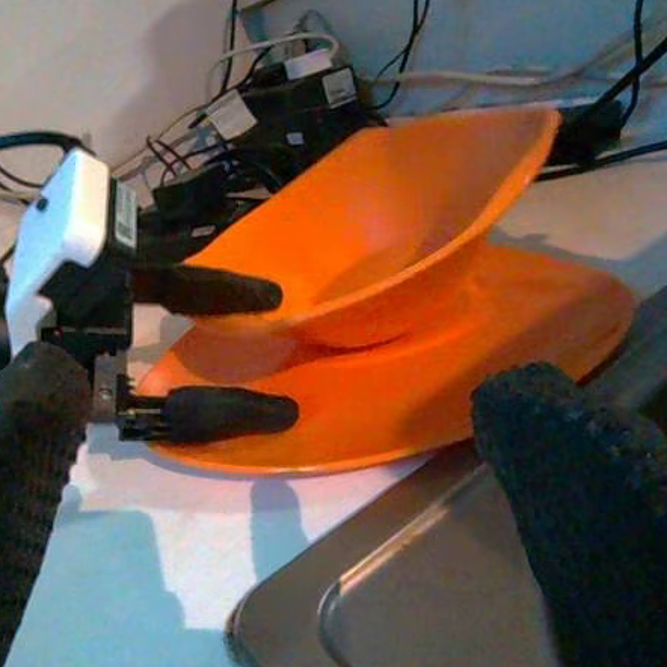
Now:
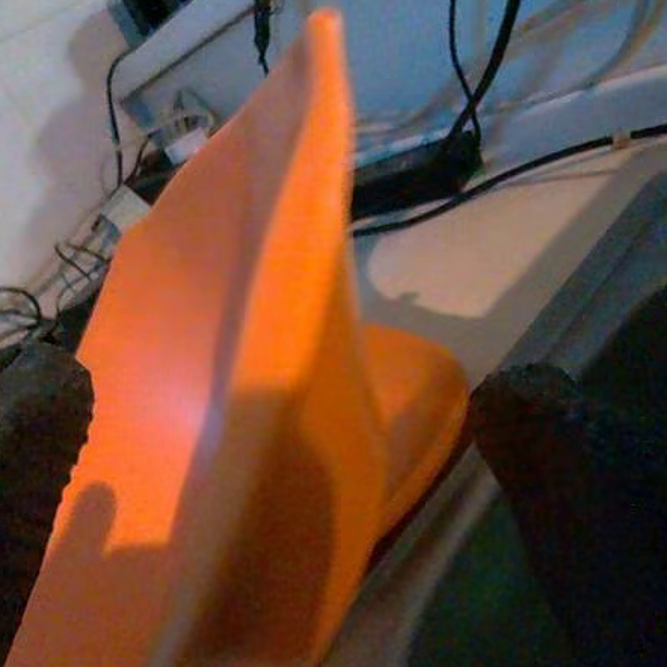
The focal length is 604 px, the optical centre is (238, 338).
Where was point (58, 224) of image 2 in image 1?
[155, 116]
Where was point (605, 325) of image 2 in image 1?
out of view
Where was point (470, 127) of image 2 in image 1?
[623, 97]
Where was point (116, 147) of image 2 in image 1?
[229, 53]
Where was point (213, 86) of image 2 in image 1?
[347, 12]
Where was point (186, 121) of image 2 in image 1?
[306, 42]
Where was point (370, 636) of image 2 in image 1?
hidden
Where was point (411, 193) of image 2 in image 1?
hidden
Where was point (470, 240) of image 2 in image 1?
[607, 199]
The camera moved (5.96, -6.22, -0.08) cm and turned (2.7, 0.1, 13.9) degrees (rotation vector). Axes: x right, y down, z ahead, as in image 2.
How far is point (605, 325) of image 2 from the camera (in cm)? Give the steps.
Match in image 1: out of view, so can't triangulate
Depth ≈ 26.0 cm
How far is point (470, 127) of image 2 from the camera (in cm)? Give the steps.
Match in image 1: (623, 97)
Lens distortion: too large to triangulate
Depth ≈ 45.6 cm
